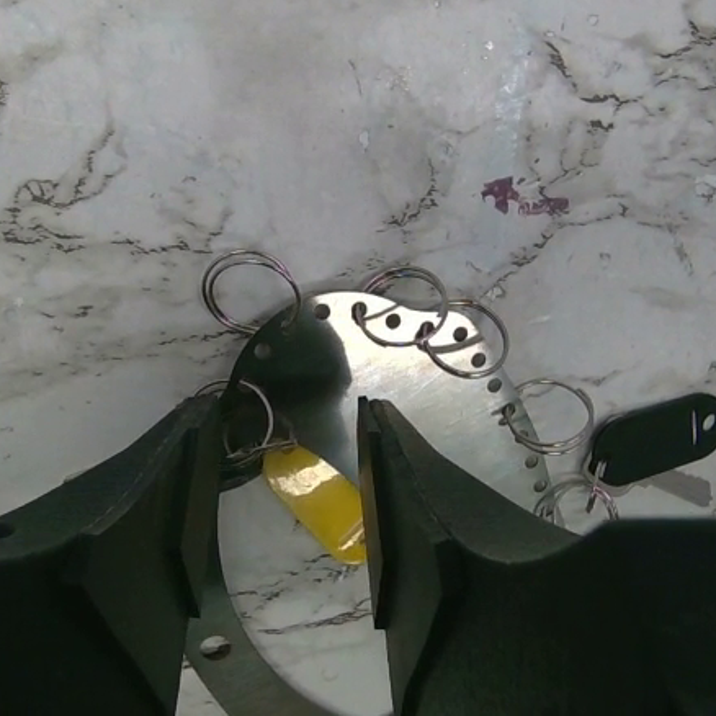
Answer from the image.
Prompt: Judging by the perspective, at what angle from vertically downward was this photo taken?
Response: approx. 24 deg

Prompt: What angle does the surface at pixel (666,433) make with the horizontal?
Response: approx. 5 deg

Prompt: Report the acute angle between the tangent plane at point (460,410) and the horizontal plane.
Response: approx. 0 deg

